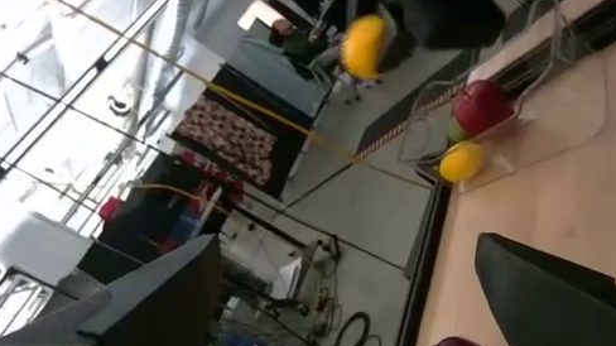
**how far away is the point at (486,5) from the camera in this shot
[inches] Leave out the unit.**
10.0

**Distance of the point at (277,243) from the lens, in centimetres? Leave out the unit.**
366.8

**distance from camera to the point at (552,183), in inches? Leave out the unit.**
18.0

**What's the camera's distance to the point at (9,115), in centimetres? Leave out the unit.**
361.4

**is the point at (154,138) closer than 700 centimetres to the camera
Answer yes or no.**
yes

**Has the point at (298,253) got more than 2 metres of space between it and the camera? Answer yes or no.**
yes

